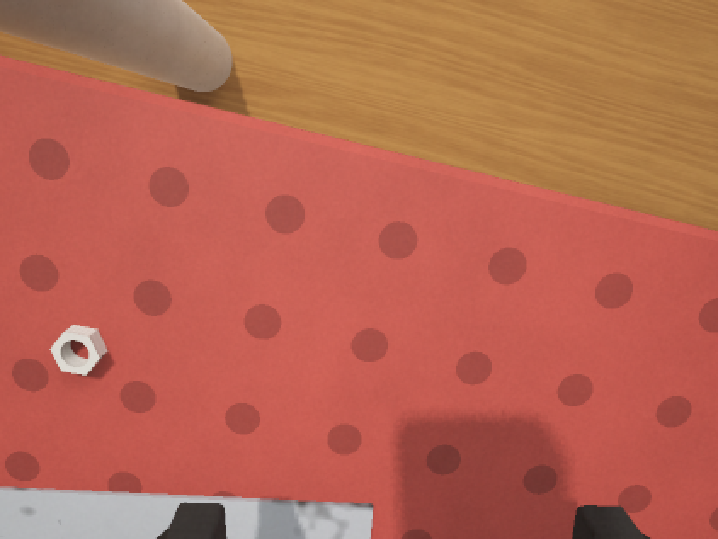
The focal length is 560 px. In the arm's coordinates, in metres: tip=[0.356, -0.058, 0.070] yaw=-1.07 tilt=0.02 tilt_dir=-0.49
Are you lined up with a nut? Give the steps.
Nut: at (70, 357)
Going straight down, the gripper lands at: (381, 430)
Error right in the picture ≈ -0.072 m
Error up in the picture ≈ 0.021 m
Picture right, in the arm's axes = (cos(yaw), sin(yaw)) = (cos(-1.07), sin(-1.07)) = (0.480, -0.877)
Picture up, in the arm's axes = (-sin(yaw), cos(yaw)) = (0.877, 0.480)
Move = error right × picture right + error up × picture up = -0.072 × (0.480, -0.877) + 0.021 × (0.877, 0.480) = (-0.016, 0.073) m
New position = tip + move = (0.356, -0.058) + (-0.016, 0.073) = (0.340, 0.015) m
Length of the move = √((-0.016)² + 0.073²) = 0.075 m
Lined up (within 0.02 m)? 0.075 ≥ 0.02, so no
